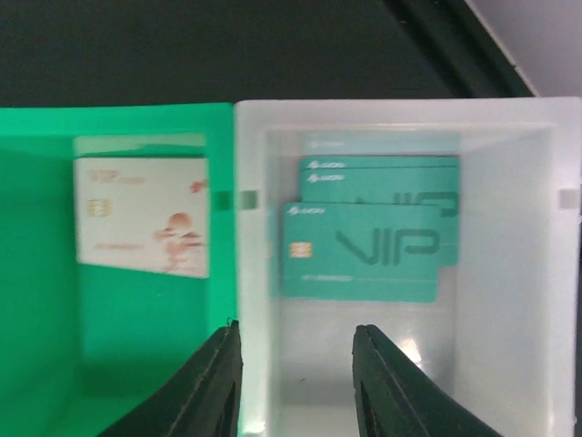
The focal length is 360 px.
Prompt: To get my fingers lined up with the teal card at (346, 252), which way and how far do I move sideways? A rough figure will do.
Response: right 1 in

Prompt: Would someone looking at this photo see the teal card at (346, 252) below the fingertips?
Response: no

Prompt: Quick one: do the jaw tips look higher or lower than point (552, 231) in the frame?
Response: lower

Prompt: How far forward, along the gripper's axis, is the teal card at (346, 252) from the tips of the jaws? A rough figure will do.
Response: roughly 4 in

